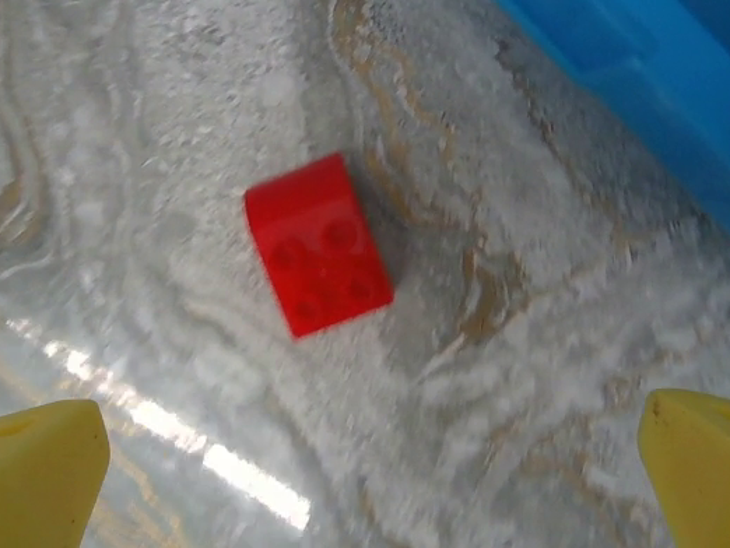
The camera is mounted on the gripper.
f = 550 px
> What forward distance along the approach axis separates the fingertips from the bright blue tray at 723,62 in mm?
Roughly 42 millimeters
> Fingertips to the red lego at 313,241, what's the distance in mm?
Roughly 68 millimeters
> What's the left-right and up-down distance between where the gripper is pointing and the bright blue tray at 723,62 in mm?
Right: 71 millimeters, then up: 53 millimeters
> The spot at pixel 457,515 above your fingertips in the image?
No
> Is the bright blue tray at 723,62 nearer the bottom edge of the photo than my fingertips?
No
